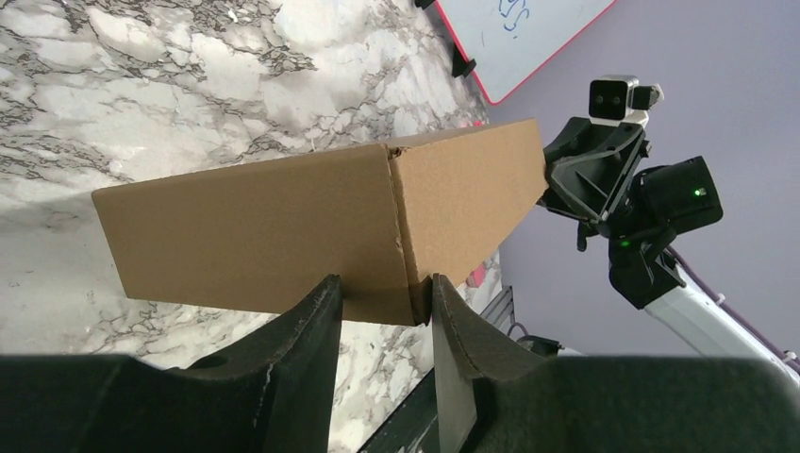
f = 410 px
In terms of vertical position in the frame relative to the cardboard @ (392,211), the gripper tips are further down.
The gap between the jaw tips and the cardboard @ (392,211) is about 1.3 inches.
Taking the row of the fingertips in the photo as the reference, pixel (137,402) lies below it.
